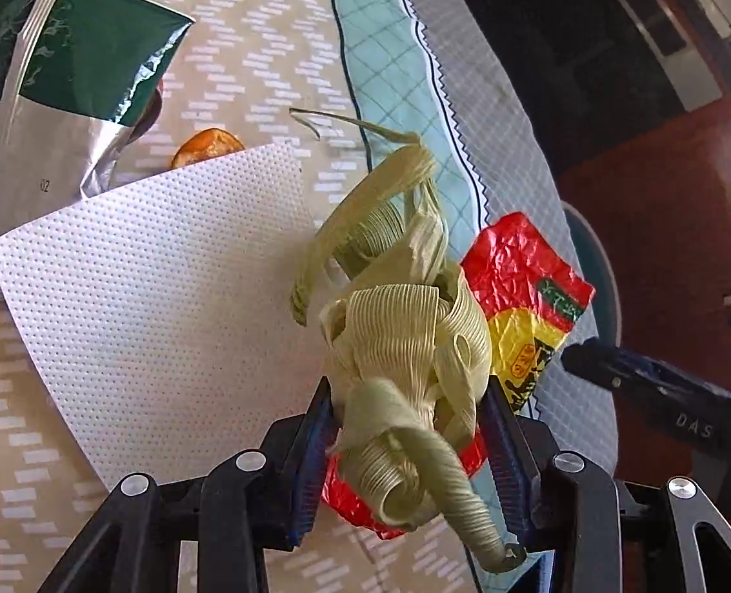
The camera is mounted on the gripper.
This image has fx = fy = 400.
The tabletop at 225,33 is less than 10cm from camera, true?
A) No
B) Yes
A) No
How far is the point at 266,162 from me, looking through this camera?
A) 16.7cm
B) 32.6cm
A) 16.7cm
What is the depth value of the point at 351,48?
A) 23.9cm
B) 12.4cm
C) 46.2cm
A) 23.9cm
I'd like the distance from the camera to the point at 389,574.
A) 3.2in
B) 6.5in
B) 6.5in
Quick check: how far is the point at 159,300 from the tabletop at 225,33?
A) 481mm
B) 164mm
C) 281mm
B) 164mm
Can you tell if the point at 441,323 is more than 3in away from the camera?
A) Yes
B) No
A) Yes
